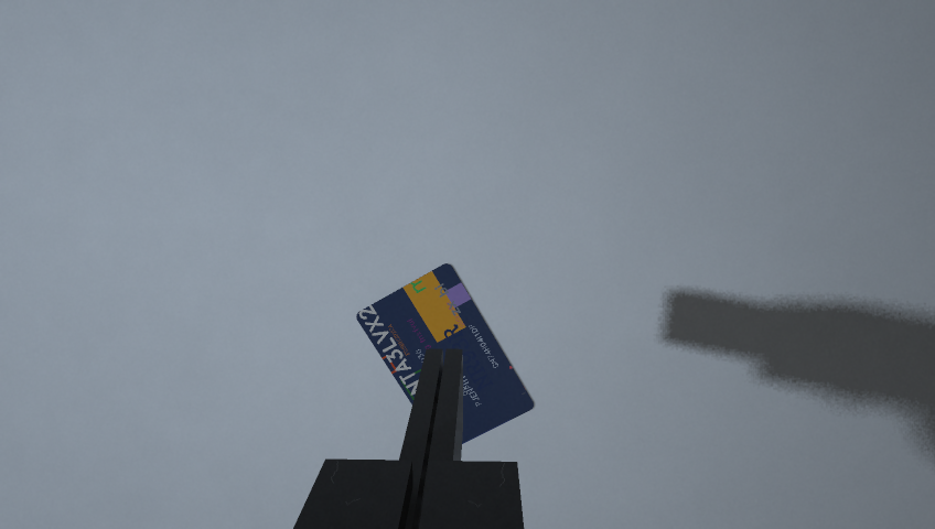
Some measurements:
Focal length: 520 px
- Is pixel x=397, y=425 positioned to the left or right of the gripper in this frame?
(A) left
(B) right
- A
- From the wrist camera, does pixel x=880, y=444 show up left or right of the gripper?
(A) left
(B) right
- B
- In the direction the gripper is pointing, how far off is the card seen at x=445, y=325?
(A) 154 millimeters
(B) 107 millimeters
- B
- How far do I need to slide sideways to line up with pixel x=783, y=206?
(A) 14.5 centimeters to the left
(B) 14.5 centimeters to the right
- B
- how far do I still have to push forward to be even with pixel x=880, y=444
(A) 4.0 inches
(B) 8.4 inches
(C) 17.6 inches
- A
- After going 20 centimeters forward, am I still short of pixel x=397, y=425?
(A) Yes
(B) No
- B
